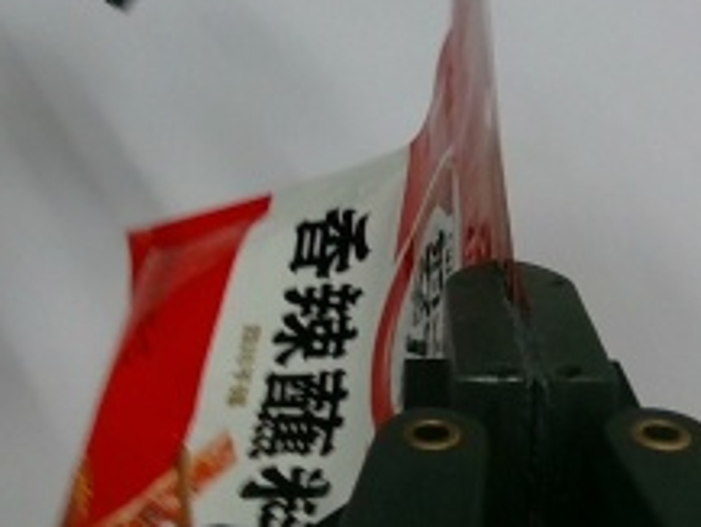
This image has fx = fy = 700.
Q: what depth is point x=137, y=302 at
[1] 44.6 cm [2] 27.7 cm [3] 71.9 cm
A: 2
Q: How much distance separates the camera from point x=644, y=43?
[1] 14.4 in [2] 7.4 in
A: 1
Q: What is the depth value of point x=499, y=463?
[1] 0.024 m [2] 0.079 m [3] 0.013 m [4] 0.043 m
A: 2
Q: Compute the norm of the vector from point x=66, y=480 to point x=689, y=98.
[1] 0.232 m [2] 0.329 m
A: 2
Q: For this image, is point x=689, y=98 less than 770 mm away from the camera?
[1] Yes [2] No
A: 1
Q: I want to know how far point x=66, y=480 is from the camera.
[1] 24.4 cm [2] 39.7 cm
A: 1
